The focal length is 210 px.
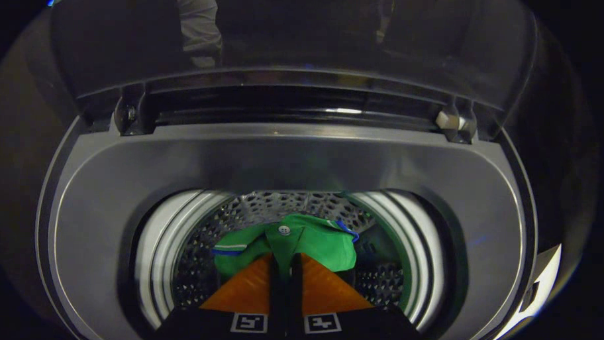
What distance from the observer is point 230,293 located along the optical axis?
0.092 metres

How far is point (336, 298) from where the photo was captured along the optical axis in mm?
88

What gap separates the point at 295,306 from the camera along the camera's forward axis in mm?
81

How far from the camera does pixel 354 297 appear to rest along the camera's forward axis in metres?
0.088

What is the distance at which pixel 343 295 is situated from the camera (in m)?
0.091

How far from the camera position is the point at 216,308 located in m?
0.074

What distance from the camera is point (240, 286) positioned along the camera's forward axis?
10.1 centimetres
